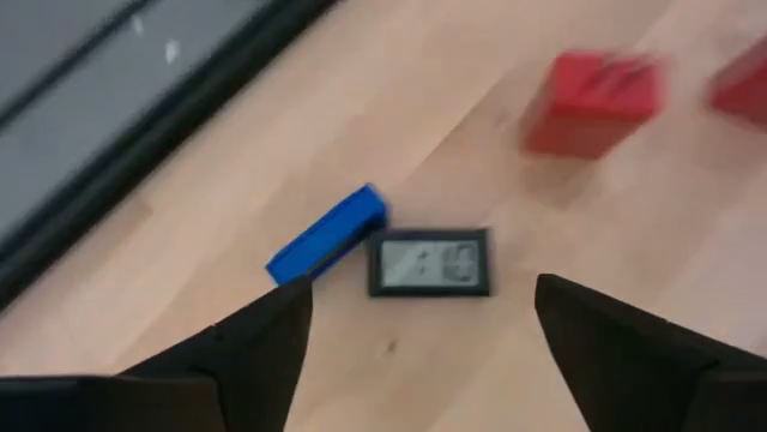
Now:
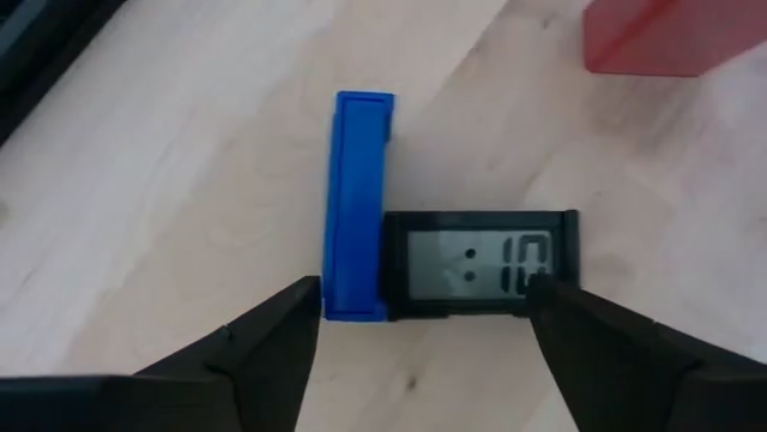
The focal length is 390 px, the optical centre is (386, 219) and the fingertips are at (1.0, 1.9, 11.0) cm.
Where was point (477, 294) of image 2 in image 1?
[428, 282]
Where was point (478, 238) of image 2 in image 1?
[429, 245]
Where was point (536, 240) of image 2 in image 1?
[467, 247]
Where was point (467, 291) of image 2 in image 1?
[421, 280]
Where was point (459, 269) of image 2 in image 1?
[415, 265]
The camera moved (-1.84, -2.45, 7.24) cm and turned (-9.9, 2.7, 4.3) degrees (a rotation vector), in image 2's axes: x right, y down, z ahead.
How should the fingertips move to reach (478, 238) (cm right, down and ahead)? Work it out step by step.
In image 1: (429, 245)
Lens distortion: small
Corrected for the turn = (429, 245) rotated by (9.9, -2.7, -4.3) degrees = (410, 175)
Disparity in x = 410 − 478 = -68 px
Pixels from centre = 410 − 386 = 24 px
Depth = (focal length × move right − pixels from centre × move ahead) ÷ disparity = (390 × (-1.84) − 24 × 7.24) ÷ (-68) = (-717.6 − 173.76) ÷ (-68) = -891.36 ÷ (-68) = 13.1 cm
Right of the camera = (x − centre x) × depth ÷ focal length = (478 − 386) × 13.1 ÷ 390 = 3.1 cm
Down from the camera = (y − centre y) × depth ÷ focal length = (238 − 219) × 13.1 ÷ 390 = 0.6 cm
Offset = (right, down, depth) − fingertips = (3.1, 0.6, 13.1) − (1.0, 1.9, 11.0) = (2.1, -1.3, 2.1) cm
Between the fingers? no
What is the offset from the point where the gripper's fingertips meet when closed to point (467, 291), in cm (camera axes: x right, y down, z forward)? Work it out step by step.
In image 1: (421, 280)
Lens distortion: small
Corrected for the turn = (421, 280) rotated by (9.9, -2.7, -4.3) degrees = (404, 210)
Disparity in y = 210 − 291 = -81 px
Pixels from centre = 210 − 219 = -9 px
Depth = (focal length × move down − pixels from centre × move ahead) ÷ disparity = (390 × (-2.45) − (-9) × 7.24) ÷ (-81) = (-955.5 − (-65.16)) ÷ (-81) = -890.34 ÷ (-81) = 11.0 cm
Right of the camera = (x − centre x) × depth ÷ focal length = (467 − 386) × 11.0 ÷ 390 = 2.3 cm
Down from the camera = (y − centre y) × depth ÷ focal length = (291 − 219) × 11.0 ÷ 390 = 2.0 cm
Offset = (right, down, depth) − fingertips = (2.3, 2.0, 11.0) − (1.0, 1.9, 11.0) = (1.3, 0.1, 0.0) cm
Between the fingers? yes
